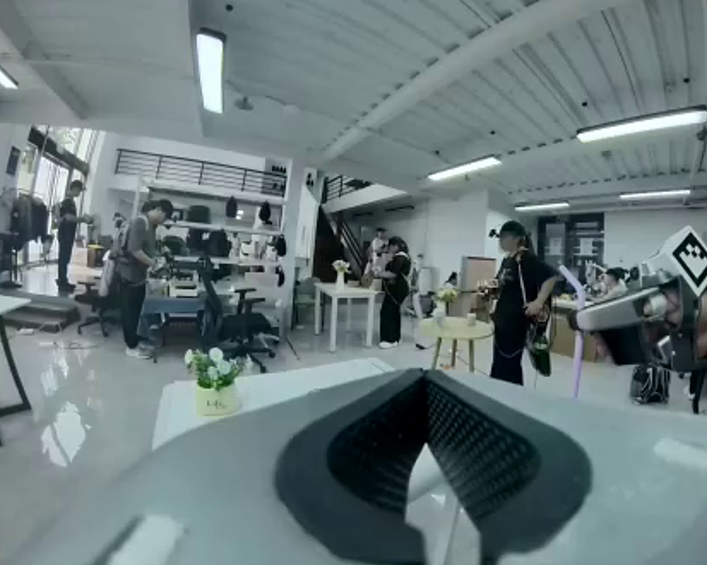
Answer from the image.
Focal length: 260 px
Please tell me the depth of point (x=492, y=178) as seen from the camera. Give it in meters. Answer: 3.87
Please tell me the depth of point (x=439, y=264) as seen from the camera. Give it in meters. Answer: 4.93
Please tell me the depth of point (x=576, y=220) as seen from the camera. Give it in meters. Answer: 3.63
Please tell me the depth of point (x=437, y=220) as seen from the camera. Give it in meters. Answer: 4.89
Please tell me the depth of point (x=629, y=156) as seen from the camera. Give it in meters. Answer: 1.98
